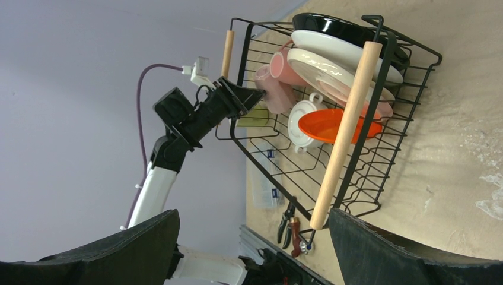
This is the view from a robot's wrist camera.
From the hand's current position, the dark bowl at pixel x=324, y=24 is to the right.
The side of the gripper that the cream plate at pixel x=334, y=48 is on is the right.
Only counting the approach direction, the cream plate at pixel x=334, y=48 is forward of the fingertip plane by 10.7 inches.
